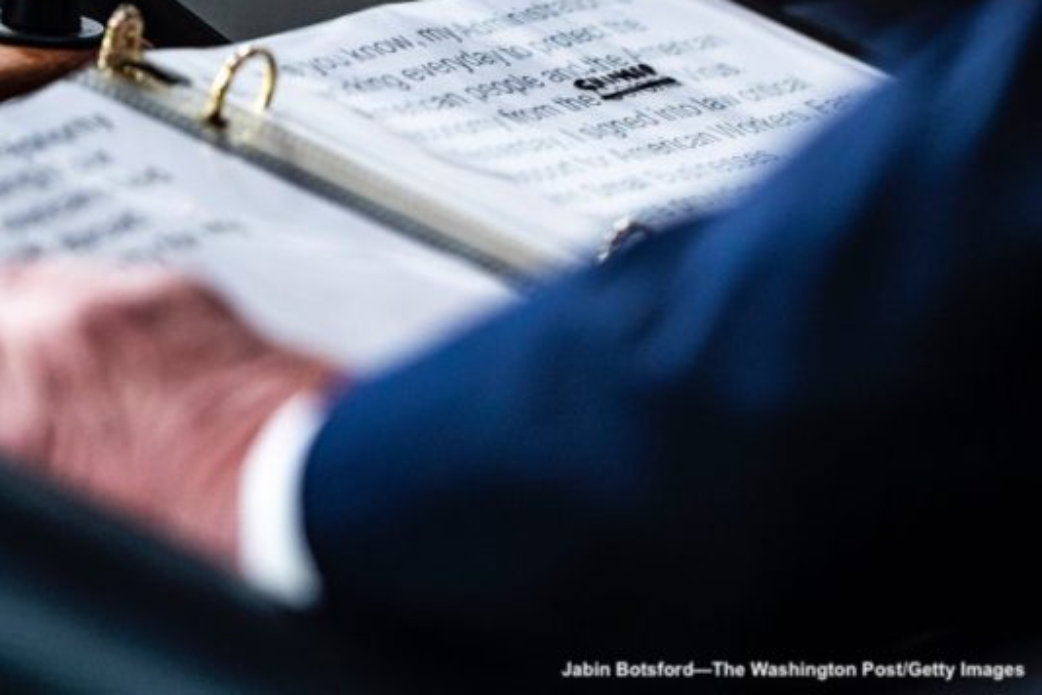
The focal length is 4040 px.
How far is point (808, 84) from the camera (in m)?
1.808
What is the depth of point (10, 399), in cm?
129.3
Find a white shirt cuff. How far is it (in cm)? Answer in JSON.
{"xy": [280, 504], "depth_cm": 121.8}
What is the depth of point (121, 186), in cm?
148.8
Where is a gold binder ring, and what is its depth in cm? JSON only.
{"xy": [231, 77], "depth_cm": 160.7}
